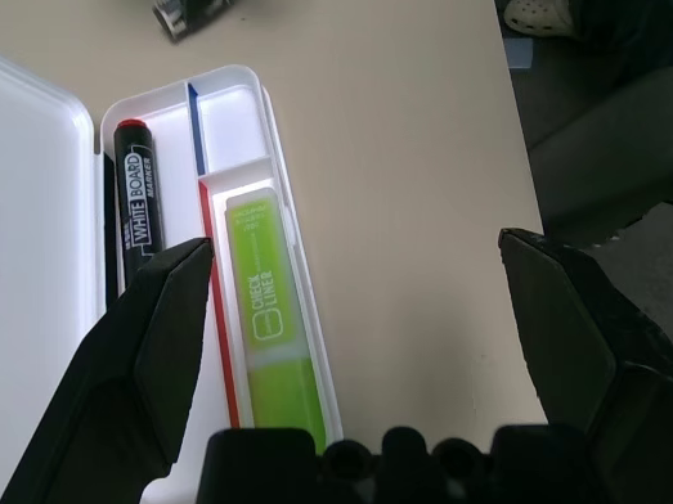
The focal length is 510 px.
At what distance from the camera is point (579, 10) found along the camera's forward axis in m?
1.080

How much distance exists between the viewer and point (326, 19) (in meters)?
0.279

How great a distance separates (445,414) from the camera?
192mm

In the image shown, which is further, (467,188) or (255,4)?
(255,4)

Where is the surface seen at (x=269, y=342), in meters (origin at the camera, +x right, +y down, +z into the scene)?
(-0.026, 0.036, 0.201)

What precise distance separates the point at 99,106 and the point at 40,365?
15.3 cm

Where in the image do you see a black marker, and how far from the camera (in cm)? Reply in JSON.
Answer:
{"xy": [138, 210], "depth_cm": 22.8}

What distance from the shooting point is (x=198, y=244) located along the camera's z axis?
11.7cm

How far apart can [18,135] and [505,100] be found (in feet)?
0.725

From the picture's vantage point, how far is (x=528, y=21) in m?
1.159

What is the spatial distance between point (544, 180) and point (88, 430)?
403 mm

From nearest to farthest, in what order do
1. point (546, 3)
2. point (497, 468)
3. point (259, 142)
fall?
point (497, 468)
point (259, 142)
point (546, 3)

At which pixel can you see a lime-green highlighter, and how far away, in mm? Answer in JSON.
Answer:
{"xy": [270, 325], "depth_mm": 203}

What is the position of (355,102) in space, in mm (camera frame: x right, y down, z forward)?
(10, -76, 254)

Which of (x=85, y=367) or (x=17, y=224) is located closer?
(x=85, y=367)

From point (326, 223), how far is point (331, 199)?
0.039 ft

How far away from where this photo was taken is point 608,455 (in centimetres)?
7.7

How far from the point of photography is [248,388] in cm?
20.1

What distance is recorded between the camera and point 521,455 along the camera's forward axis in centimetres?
6.1
